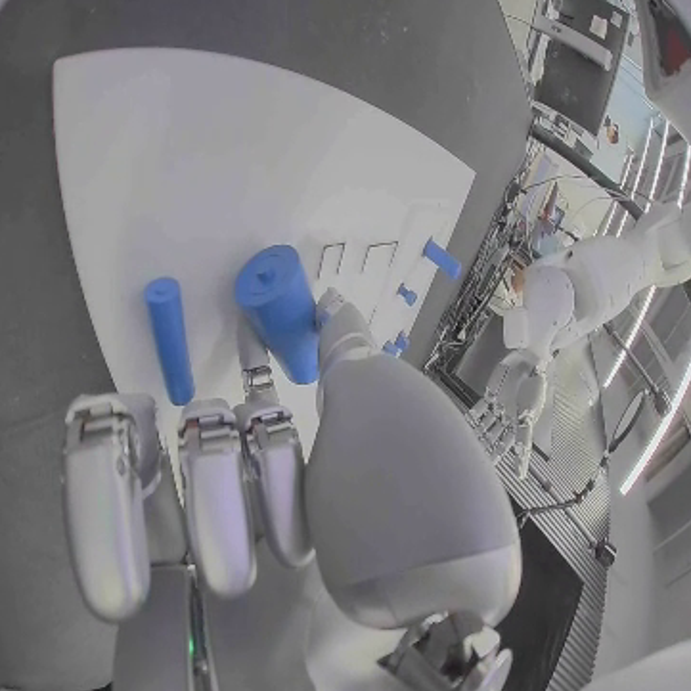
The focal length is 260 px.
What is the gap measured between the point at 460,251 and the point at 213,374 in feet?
1.506

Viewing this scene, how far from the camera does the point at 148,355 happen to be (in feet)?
0.324

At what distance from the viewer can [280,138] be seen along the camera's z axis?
0.101m

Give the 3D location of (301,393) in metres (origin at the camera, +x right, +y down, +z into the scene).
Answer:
(-0.041, 0.035, 0.234)

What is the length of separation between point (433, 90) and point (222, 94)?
16.8 centimetres

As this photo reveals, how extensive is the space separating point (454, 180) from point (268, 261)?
25.1 centimetres

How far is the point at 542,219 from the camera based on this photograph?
875 mm

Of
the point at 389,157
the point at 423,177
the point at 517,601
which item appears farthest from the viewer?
the point at 517,601

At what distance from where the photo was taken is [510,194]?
565mm

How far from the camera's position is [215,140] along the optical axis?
80 mm

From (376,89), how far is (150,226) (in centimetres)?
13.3

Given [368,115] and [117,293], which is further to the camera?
[368,115]

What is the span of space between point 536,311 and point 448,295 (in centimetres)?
27.7

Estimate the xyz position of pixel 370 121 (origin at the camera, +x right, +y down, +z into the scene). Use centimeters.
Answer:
(1.6, -10.7, 13.4)

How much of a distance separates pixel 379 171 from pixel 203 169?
11.8 cm

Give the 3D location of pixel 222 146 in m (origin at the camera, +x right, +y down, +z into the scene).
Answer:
(-0.047, -0.063, 0.084)

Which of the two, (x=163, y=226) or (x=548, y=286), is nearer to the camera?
(x=163, y=226)

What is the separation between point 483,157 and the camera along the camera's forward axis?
0.309 m

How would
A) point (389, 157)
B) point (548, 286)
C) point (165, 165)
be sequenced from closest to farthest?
point (165, 165) → point (389, 157) → point (548, 286)

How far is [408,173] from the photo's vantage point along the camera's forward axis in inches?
7.41

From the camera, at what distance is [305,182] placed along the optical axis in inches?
4.86

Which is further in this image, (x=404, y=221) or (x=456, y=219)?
(x=456, y=219)

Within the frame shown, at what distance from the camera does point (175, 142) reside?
6.9 centimetres
